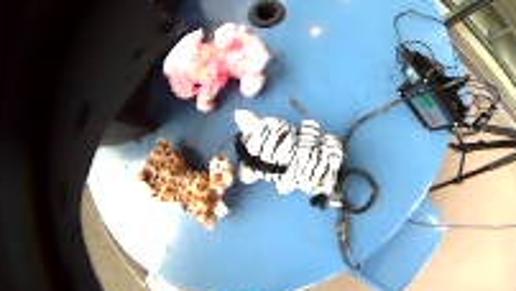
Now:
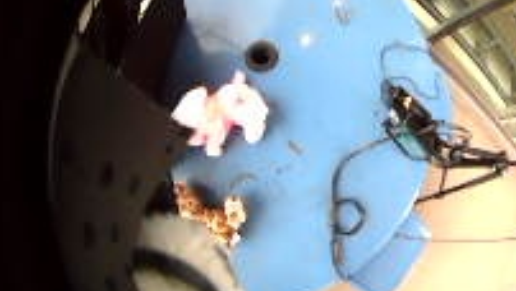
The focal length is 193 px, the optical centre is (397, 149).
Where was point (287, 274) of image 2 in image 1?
[283, 258]
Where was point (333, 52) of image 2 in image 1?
[344, 13]
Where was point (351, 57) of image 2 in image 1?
[363, 19]
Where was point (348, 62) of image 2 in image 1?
[361, 24]
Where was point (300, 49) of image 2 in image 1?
[309, 9]
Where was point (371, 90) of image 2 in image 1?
[387, 54]
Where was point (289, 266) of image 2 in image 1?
[286, 248]
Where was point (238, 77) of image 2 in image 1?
[241, 31]
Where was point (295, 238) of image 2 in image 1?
[293, 214]
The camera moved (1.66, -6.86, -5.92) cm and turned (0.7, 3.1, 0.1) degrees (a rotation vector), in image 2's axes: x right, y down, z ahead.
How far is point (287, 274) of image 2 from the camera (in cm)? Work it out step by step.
Same point in image 1: (283, 258)
Lens distortion: too large to triangulate
Depth by eye ≈ 32.3 cm
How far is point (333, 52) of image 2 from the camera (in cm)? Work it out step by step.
Same point in image 1: (344, 13)
Lens distortion: too large to triangulate
Depth by eye ≈ 43.3 cm
